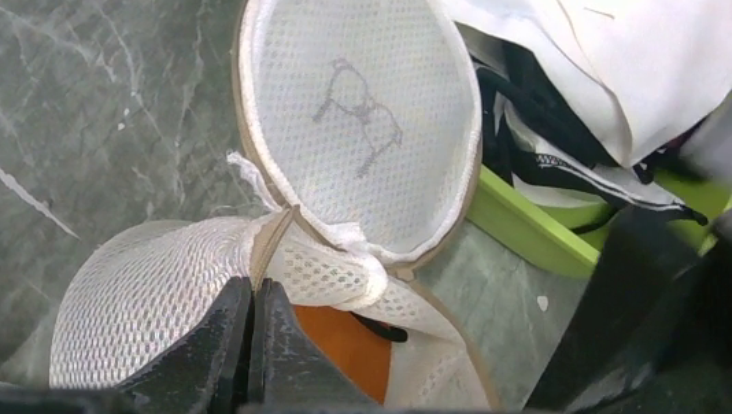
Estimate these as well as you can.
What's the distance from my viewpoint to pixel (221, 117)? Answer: 377mm
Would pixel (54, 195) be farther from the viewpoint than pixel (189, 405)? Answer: Yes
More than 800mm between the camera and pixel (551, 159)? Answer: No
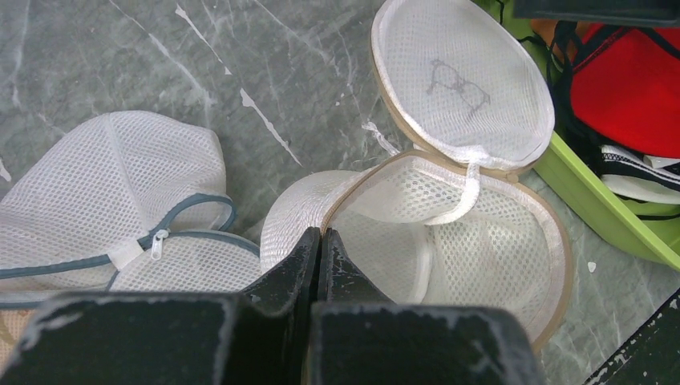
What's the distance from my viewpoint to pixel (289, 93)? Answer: 352mm
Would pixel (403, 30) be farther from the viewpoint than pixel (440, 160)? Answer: Yes
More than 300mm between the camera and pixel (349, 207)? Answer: No
